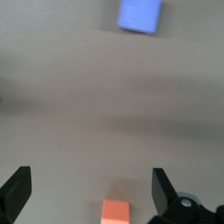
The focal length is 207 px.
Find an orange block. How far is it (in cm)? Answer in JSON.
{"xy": [115, 211], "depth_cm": 46.7}
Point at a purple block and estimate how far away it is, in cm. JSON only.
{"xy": [140, 9], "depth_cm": 32.4}
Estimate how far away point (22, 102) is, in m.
0.44
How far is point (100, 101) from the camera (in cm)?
43.0
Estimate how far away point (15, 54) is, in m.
0.41
